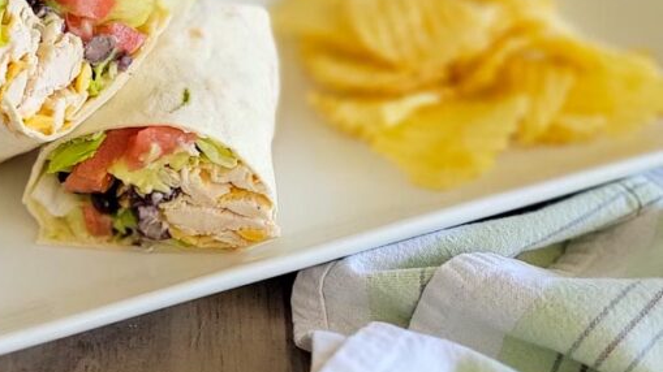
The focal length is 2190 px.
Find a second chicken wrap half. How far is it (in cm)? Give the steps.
Location: (173, 143)
Edges: (46, 242), (272, 44)
Apparent size = √((272 − 46)² + (242 − 44)²) = 300 px
True size ≈ 9.3 cm
Depth = focal length × true size / apparent size = 2190 × 9.3 / 300 = 67.9 cm
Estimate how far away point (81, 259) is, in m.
0.680
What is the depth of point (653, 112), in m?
0.732
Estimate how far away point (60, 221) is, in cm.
68.9
